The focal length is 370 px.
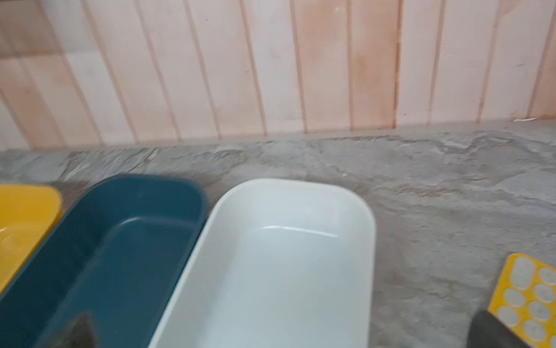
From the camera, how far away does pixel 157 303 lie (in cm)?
40.6

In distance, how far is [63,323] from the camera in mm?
407

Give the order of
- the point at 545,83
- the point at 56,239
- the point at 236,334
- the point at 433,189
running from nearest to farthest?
the point at 236,334, the point at 56,239, the point at 433,189, the point at 545,83

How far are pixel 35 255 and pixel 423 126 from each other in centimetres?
51.0

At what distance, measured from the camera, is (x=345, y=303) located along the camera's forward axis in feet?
1.228

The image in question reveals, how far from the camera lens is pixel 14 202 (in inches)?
19.06

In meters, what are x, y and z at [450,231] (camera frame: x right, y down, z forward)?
(0.186, 0.055, 0.413)

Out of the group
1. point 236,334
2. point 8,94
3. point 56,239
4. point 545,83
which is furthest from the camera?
point 8,94

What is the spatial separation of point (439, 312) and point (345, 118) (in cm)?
29.0

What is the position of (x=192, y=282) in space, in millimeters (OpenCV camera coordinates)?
(-77, 88, 353)

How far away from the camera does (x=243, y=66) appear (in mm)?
527

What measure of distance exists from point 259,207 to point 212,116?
22.1cm

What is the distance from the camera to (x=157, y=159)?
0.568 m

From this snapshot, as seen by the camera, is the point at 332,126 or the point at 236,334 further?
the point at 332,126

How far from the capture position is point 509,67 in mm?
487

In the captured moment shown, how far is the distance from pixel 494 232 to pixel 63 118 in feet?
2.110

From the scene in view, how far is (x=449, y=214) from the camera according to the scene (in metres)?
0.427

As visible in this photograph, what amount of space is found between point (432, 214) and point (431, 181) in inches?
1.87

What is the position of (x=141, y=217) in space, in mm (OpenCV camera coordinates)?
(-170, 47, 480)

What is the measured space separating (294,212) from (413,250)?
13.0cm

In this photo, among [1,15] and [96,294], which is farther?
[1,15]

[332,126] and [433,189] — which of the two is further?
[332,126]

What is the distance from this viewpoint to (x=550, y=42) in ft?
1.508
